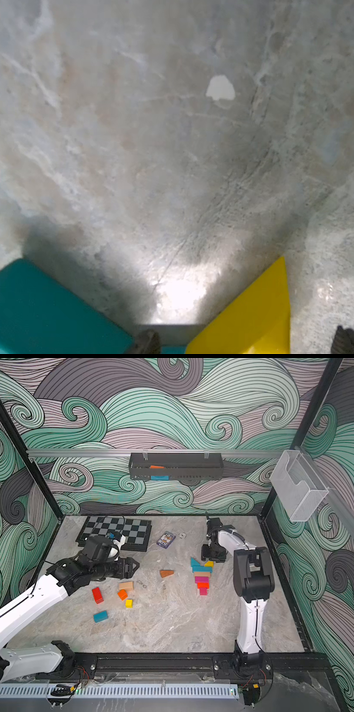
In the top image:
The camera's distance to the teal wedge near (32, 332) comes out to 4.1 inches.
Comparing the surface at (271, 294) and the surface at (15, 155), the more distant object is the surface at (15, 155).
Between the teal wedge near (32, 332) and the surface at (15, 155), the distance is 2.1 inches.
Straight-line distance, the surface at (0, 296) to the surface at (158, 152): 2.6 inches.
The scene depth at the surface at (0, 296) is 4.1 inches.
The estimated depth of the surface at (66, 60) from the camera is 3.9 inches.
From the lens, the surface at (158, 152) is about 3.9 inches away.
The camera sees the surface at (237, 157) at a depth of 3.7 inches.
